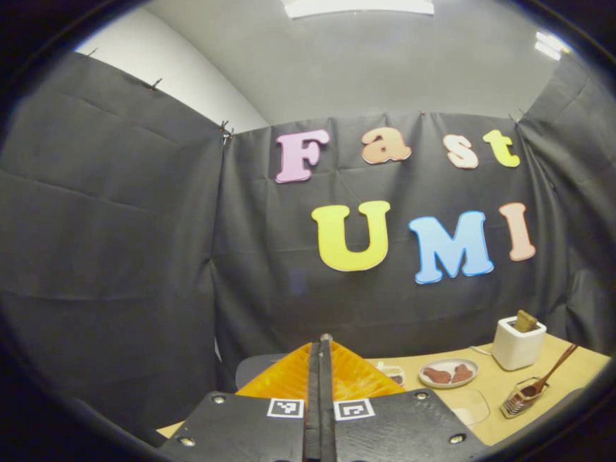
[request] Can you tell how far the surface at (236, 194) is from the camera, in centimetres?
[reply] Its depth is about 118.7cm.
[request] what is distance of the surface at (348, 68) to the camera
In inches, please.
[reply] Looks like 77.3in.
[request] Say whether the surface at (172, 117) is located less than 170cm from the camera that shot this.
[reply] yes
